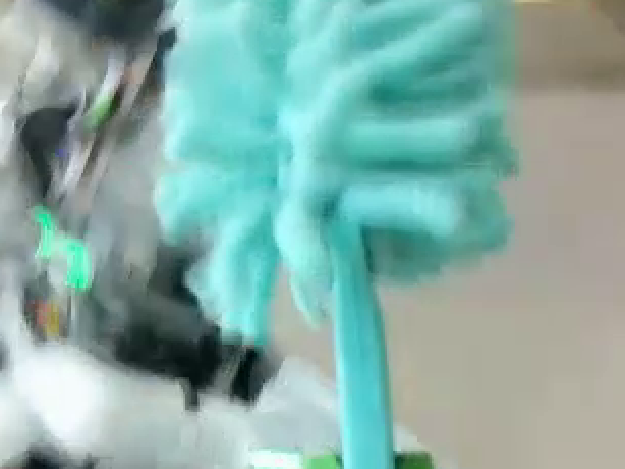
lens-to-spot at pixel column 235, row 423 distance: 100.1 cm
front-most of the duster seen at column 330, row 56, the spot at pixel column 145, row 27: the duster seen at column 330, row 56
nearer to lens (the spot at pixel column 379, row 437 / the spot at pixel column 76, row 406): the spot at pixel column 379, row 437
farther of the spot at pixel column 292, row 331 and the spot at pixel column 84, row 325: the spot at pixel column 84, row 325
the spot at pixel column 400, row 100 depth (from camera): 15.7 cm
